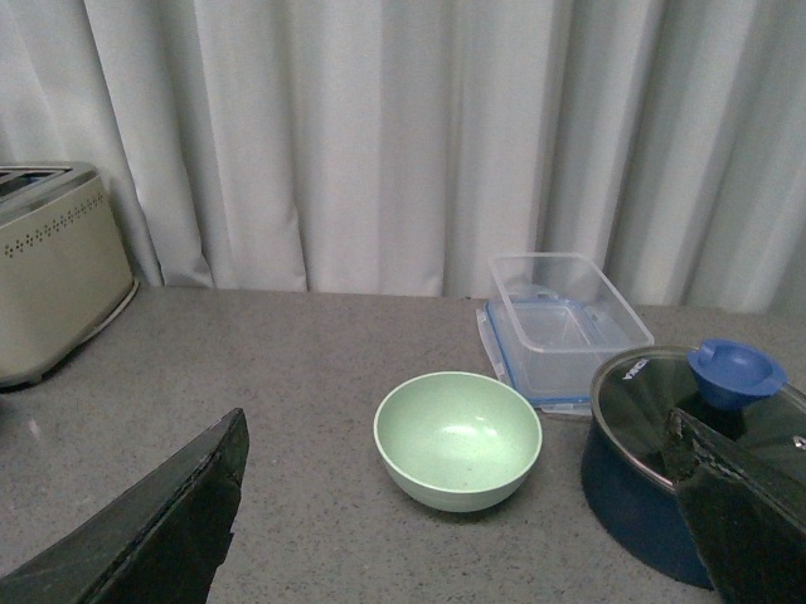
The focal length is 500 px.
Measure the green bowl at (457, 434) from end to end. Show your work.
Actual span ≈ 12.9 cm
Edges: (375, 442), (540, 442)
Apparent span = 540 - 375 = 165 px
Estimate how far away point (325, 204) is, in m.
0.646
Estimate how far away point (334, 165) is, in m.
0.617
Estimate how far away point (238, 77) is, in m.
0.558
